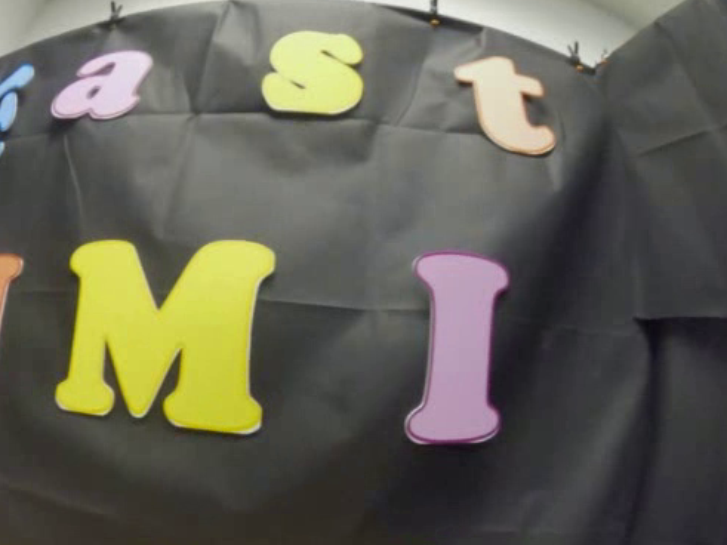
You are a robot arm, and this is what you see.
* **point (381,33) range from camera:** 103.0 centimeters.
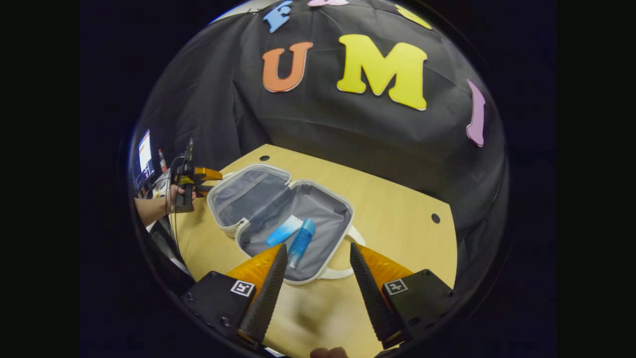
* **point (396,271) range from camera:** 9.2 centimeters.
